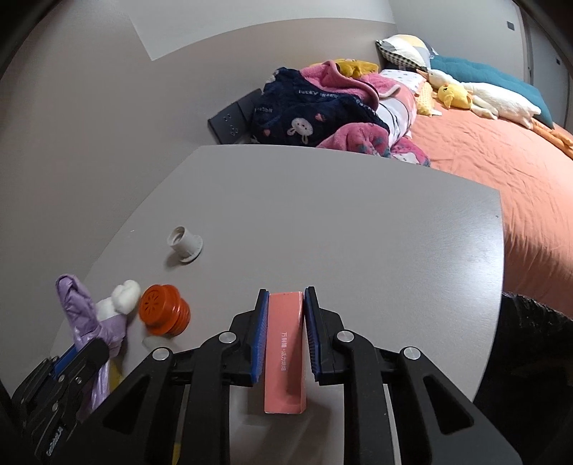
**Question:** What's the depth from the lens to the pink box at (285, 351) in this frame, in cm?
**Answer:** 9.7 centimeters.

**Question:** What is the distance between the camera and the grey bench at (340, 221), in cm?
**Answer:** 17.8 centimeters.

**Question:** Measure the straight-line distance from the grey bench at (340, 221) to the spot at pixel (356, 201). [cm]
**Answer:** 2.7 centimeters.

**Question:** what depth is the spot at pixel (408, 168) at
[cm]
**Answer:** 19.1 centimeters.

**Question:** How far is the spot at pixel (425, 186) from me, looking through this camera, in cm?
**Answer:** 17.2 centimeters.

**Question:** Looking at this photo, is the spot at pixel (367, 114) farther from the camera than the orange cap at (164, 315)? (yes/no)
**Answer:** Yes.

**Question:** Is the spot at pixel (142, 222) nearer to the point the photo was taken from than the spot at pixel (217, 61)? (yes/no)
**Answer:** Yes.

